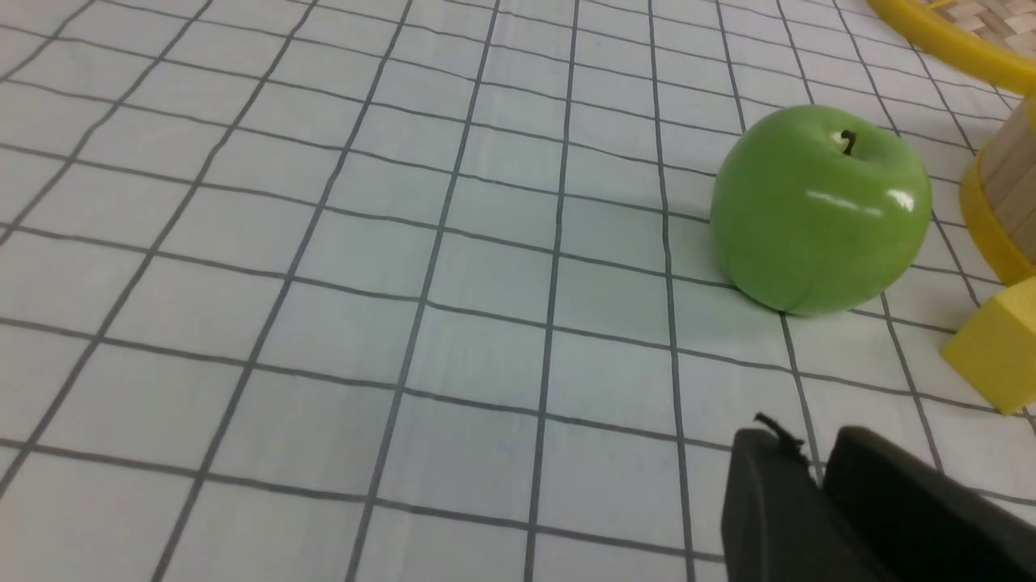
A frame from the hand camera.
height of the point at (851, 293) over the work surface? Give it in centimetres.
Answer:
2.9 cm
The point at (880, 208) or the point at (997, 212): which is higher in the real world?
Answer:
the point at (880, 208)
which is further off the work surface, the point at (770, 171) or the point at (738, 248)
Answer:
the point at (770, 171)
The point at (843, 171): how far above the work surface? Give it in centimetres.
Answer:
6.9 cm
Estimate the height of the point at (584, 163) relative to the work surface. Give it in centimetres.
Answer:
0.0 cm
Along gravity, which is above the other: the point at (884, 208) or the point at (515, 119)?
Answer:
the point at (884, 208)
